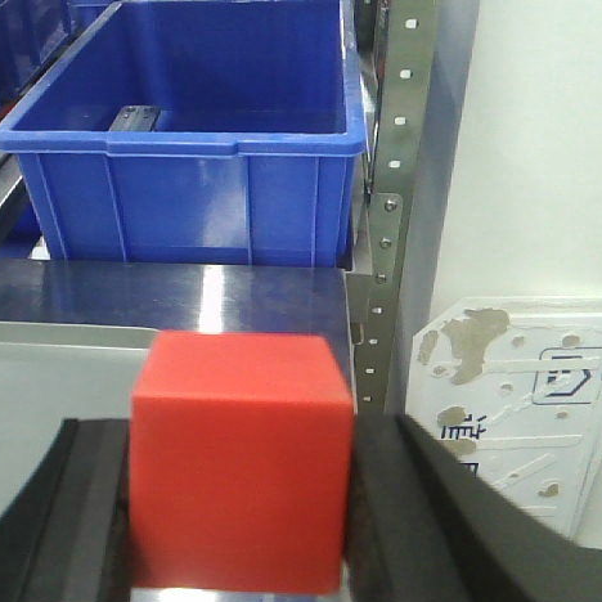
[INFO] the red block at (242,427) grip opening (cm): 3
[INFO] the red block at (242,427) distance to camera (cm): 9
